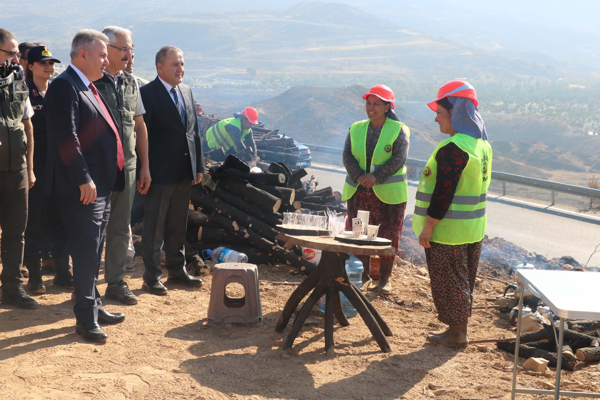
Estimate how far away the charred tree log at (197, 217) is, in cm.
705.9
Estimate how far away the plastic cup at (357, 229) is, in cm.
448.0
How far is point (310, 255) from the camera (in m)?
6.855
